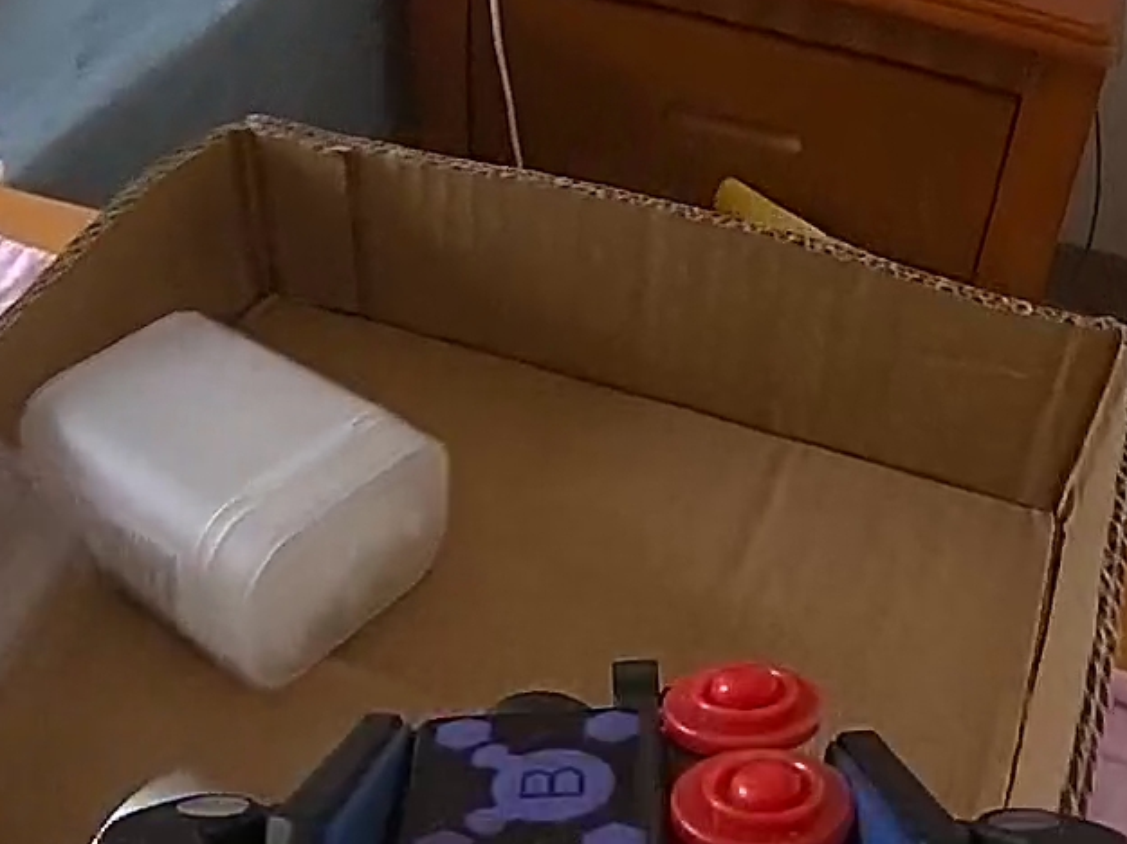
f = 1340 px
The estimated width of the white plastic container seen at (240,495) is 6.3 centimeters.
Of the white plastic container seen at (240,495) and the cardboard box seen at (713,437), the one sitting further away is the cardboard box.
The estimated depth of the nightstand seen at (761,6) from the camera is 80.1 centimeters.
